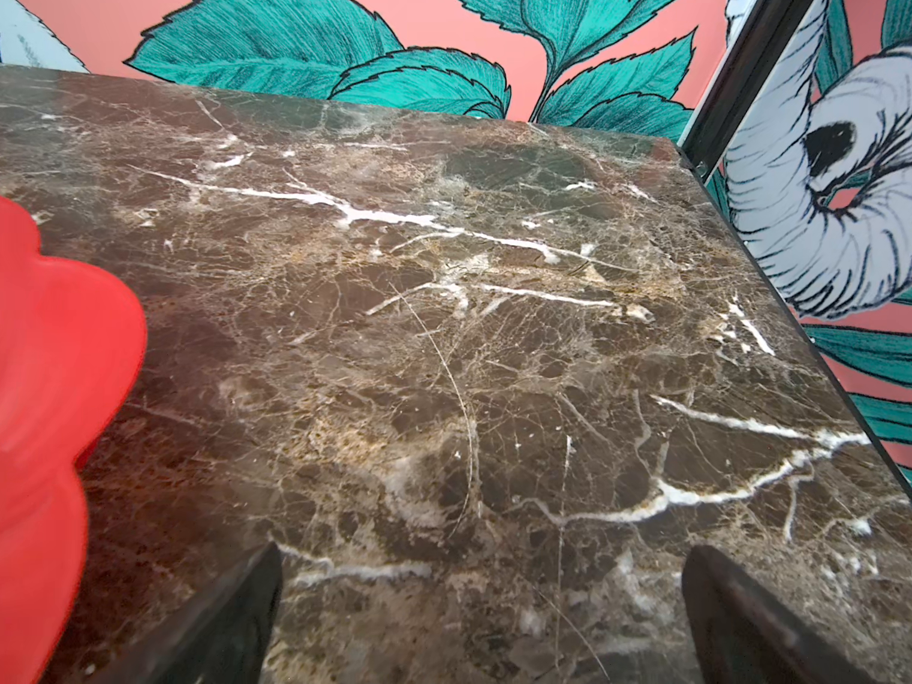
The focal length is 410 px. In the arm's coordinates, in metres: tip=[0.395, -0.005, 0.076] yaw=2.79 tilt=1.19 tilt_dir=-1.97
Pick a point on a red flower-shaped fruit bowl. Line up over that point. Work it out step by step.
Red flower-shaped fruit bowl: pixel (26, 328)
Where the gripper would land: (454, 612)
Gap right in the picture ≈ -0.162 m
Gap up in the picture ≈ 0.075 m
Picture right, in the arm's axes = (cos(yaw), sin(yaw)) = (cos(2.79), sin(2.79)) = (-0.939, 0.344)
Picture up, in the arm's axes = (-sin(yaw), cos(yaw)) = (-0.344, -0.939)
Move = gap right × picture right + gap up × picture up = -0.162 × (-0.939, 0.344) + 0.075 × (-0.344, -0.939) = (0.126, -0.126) m
Target = tip + move = (0.395, -0.005) + (0.126, -0.126) = (0.521, -0.131) m
Length of the move = √(0.126² + (-0.126)²) = 0.178 m
Lined up to begin with (within 0.02 m)? 0.178 ≥ 0.02, so no
